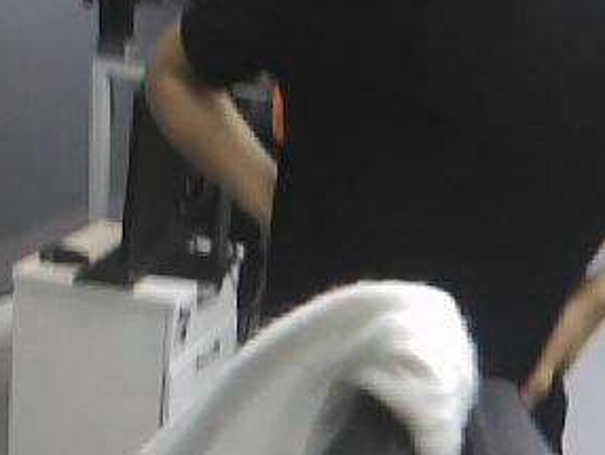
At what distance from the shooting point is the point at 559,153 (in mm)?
1103

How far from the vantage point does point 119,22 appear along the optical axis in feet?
11.411

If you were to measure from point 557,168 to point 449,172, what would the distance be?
0.390 feet

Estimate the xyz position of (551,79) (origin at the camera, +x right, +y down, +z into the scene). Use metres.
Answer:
(0.262, -0.157, 1.079)

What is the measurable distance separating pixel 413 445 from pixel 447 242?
1.087m

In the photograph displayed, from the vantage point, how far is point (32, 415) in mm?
2786

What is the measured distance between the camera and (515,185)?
112.5 centimetres

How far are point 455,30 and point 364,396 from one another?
1.026 m

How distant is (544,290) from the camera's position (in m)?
1.179

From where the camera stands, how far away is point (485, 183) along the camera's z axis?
1.134 metres

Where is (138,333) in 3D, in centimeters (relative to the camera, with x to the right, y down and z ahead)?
(-39.5, 25.6, 263.5)

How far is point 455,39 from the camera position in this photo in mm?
1099

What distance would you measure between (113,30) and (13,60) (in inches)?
18.96

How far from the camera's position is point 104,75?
11.586ft

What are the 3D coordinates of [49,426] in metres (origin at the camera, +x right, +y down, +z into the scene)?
(-0.629, 0.499, 2.772)

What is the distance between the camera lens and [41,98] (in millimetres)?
3955

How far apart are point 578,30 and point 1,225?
3166mm
